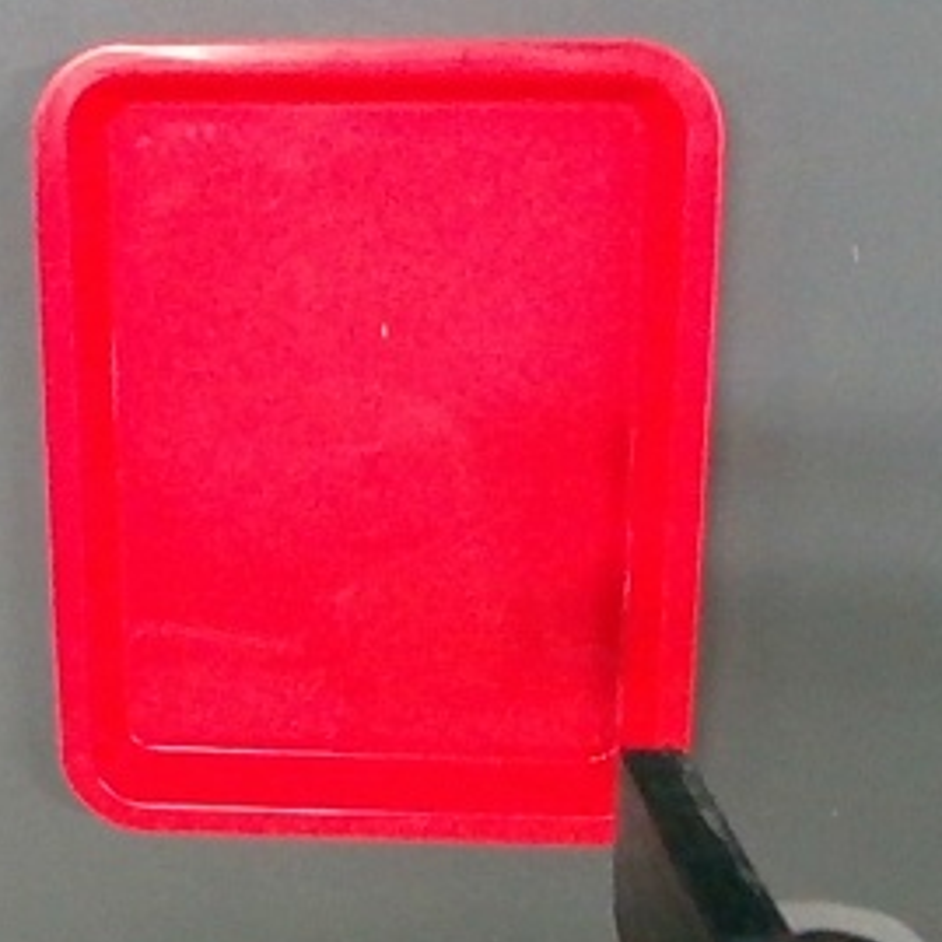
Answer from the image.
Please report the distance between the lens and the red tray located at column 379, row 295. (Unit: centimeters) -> 55.7
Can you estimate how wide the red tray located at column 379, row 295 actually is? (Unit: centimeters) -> 26.3
